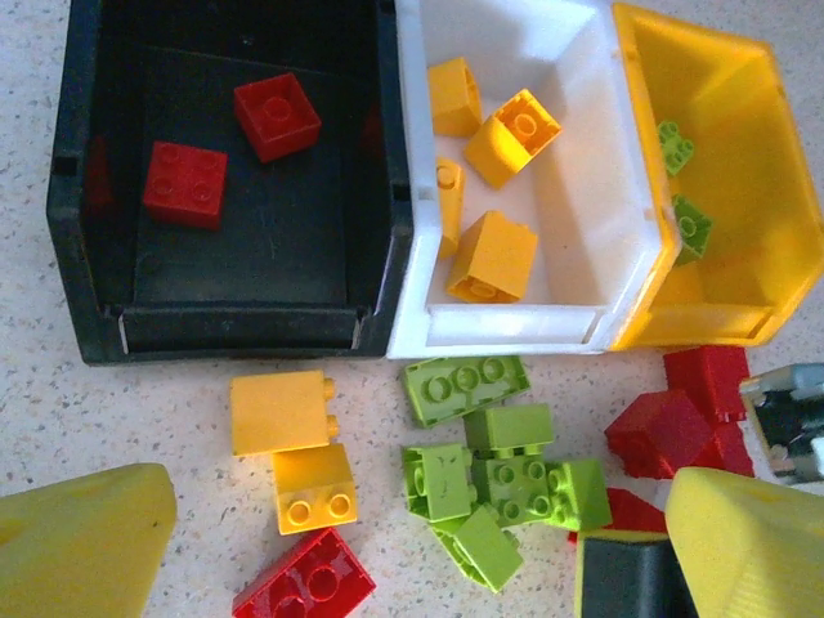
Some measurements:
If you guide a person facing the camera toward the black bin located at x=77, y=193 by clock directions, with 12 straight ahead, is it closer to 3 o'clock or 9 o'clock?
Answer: 3 o'clock
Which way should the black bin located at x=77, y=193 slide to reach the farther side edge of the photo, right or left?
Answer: right
